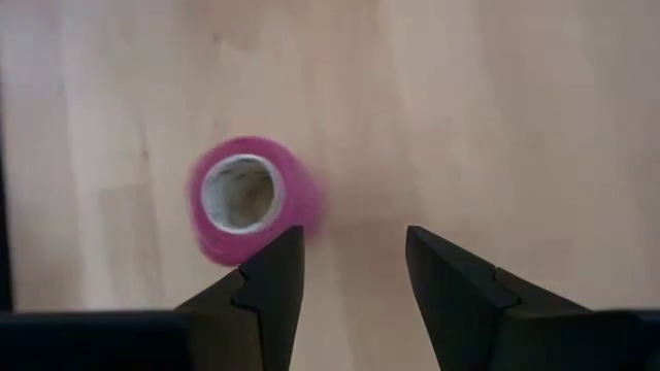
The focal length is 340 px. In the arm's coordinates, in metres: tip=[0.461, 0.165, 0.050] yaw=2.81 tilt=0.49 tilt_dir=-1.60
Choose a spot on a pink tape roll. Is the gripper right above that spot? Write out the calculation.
Pink tape roll: at (249, 165)
Where the gripper would land: (368, 233)
Gap right in the image ≈ -0.045 m
Gap up in the image ≈ 0.028 m
Image right, in the arm's axes = (cos(yaw), sin(yaw)) = (cos(2.81), sin(2.81)) = (-0.946, 0.326)
Image up, in the arm's axes = (-sin(yaw), cos(yaw)) = (-0.326, -0.946)
Move = gap right * image right + gap up * image up = -0.045 * (-0.946, 0.326) + 0.028 * (-0.326, -0.946) = (0.033, -0.041) m
New position = tip + move = (0.461, 0.165) + (0.033, -0.041) = (0.494, 0.124) m
Length of the move = sqrt(0.033^2 + (-0.041)^2) = 0.053 m
Lined up (within 0.02 m)? 0.053 >= 0.02, so no
